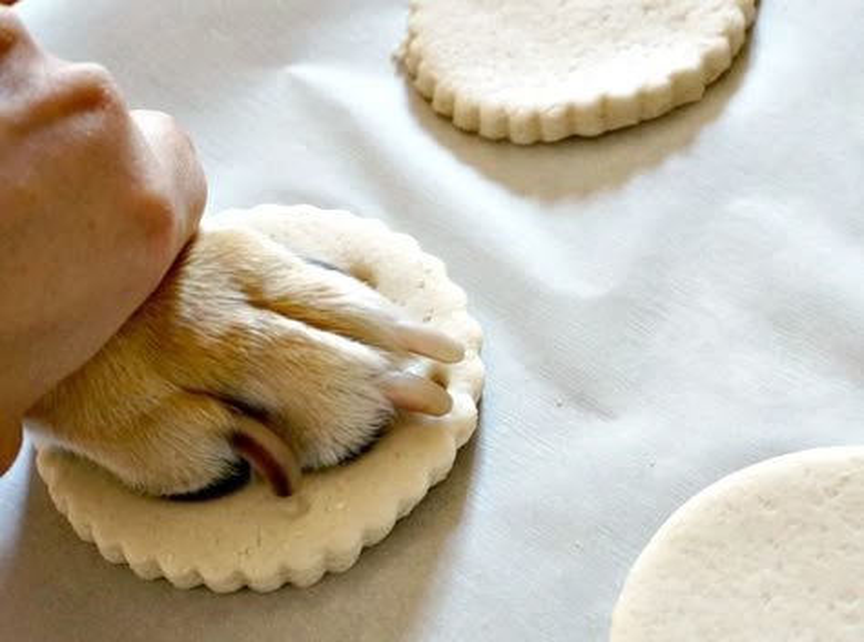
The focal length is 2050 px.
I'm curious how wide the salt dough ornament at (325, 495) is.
8.2 cm.
